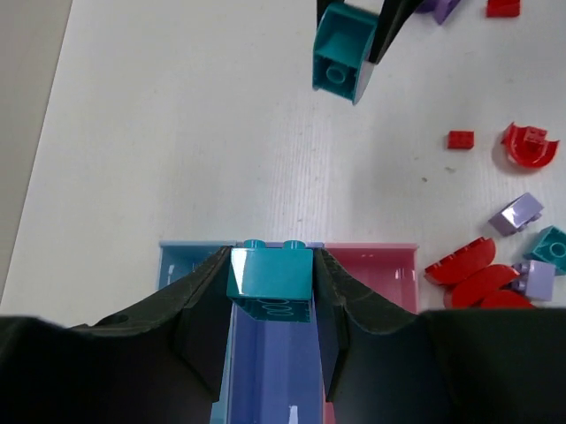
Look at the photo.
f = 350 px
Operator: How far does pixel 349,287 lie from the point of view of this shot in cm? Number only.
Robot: 9.6
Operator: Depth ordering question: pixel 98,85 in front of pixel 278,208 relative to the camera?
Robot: nope
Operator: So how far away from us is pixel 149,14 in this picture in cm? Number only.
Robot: 48.0
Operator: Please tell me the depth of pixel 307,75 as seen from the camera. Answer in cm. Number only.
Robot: 41.2
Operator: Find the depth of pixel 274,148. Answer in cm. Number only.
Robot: 39.7
